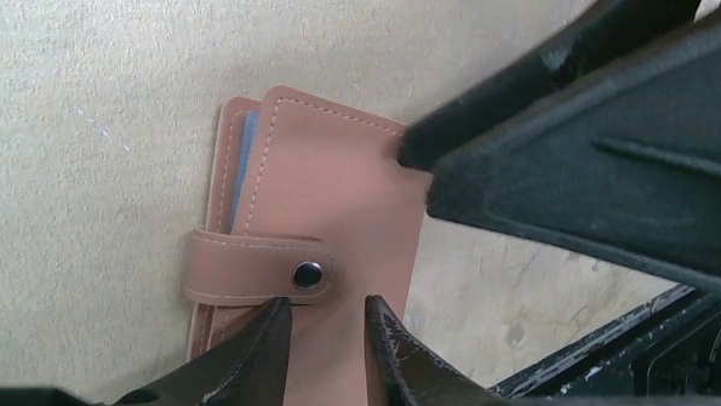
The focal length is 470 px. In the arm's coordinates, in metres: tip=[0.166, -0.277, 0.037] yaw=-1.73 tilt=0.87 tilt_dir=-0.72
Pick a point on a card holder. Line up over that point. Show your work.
Card holder: pixel (315, 211)
Where the gripper would land: (321, 303)
Gap right in the picture ≈ -0.002 m
Gap up in the picture ≈ 0.030 m
Picture right, in the arm's axes = (cos(yaw), sin(yaw)) = (cos(-1.73), sin(-1.73)) = (-0.159, -0.987)
Picture up, in the arm's axes = (-sin(yaw), cos(yaw)) = (0.987, -0.159)
Move = gap right * picture right + gap up * picture up = -0.002 * (-0.159, -0.987) + 0.030 * (0.987, -0.159) = (0.030, -0.003) m
Target = tip + move = (0.166, -0.277) + (0.030, -0.003) = (0.196, -0.280) m
Distance to move = sqrt(0.030^2 + (-0.003)^2) = 0.030 m
Lined up to begin with (within 0.02 m)? 0.030 >= 0.02, so no
